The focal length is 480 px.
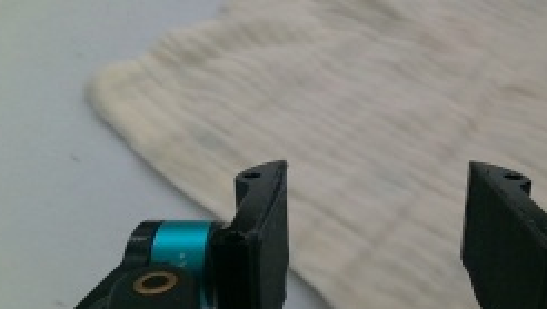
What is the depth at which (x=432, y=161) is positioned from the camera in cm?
21.4

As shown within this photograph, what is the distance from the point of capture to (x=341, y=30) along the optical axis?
284 millimetres

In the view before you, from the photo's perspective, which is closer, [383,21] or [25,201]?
[25,201]

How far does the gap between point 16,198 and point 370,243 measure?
0.15m

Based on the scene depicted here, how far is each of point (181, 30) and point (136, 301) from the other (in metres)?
0.24

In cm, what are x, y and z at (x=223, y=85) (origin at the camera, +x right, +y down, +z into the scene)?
(-2.5, -3.6, 25.8)

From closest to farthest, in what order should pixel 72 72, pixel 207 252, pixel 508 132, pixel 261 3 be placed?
pixel 207 252 < pixel 508 132 < pixel 72 72 < pixel 261 3

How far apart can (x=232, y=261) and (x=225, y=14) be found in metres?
0.24

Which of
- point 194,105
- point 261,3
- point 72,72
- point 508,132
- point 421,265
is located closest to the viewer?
point 421,265

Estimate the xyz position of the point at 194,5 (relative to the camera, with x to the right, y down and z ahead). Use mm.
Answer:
(-48, -93, 315)

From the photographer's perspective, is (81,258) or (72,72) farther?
(72,72)

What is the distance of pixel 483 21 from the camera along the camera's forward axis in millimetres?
281

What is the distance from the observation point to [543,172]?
0.20 m

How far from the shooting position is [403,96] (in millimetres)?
243

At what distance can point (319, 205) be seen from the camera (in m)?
0.20

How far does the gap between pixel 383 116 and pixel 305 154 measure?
0.04 metres

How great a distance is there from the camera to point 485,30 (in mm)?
275

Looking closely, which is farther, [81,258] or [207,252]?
[81,258]

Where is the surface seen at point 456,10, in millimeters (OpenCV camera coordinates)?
(113, -89, 289)

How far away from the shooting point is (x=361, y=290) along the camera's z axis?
17.8 cm

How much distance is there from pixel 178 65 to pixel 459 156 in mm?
155

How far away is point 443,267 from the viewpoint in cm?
18.0

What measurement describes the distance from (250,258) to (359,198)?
13.3 cm
